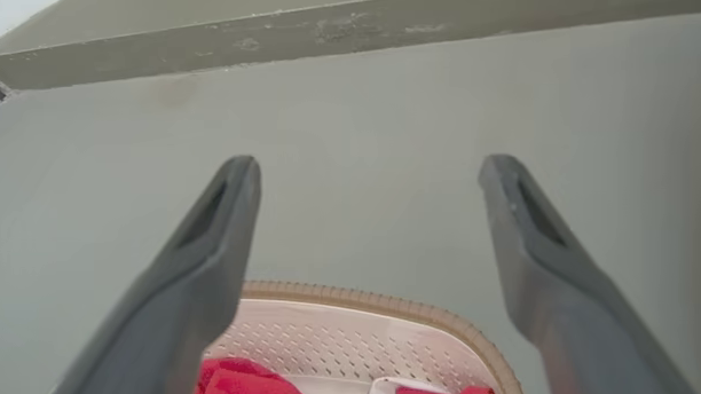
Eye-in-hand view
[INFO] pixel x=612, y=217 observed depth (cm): 44.7
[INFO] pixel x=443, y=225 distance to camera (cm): 49.1
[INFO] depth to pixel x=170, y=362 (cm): 7.3
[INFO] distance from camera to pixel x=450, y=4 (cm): 55.7
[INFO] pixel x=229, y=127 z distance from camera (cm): 63.9
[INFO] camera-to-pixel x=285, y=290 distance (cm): 35.5
